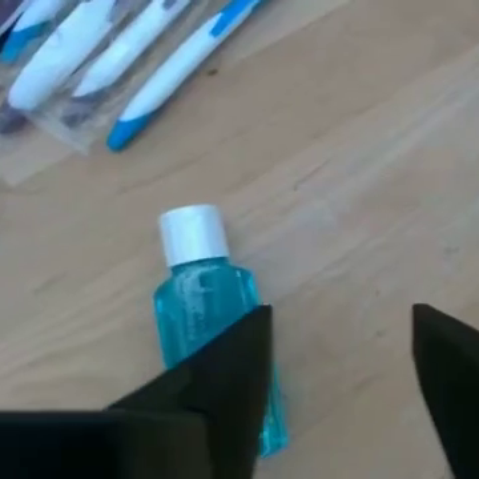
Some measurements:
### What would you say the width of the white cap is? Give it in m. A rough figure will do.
0.02 m

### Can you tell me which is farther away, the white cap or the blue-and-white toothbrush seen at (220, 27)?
the blue-and-white toothbrush

